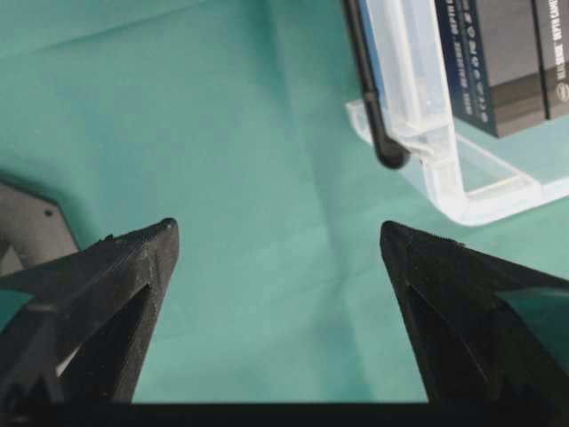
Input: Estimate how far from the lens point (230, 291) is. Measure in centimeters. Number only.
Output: 46.7
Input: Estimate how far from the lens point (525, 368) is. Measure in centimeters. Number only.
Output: 8.9
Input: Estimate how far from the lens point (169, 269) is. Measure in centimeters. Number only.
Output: 15.8
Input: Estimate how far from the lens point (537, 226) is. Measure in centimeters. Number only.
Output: 50.6
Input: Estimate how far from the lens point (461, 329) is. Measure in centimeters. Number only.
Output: 10.8
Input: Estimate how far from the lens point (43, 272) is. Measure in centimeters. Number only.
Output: 11.4
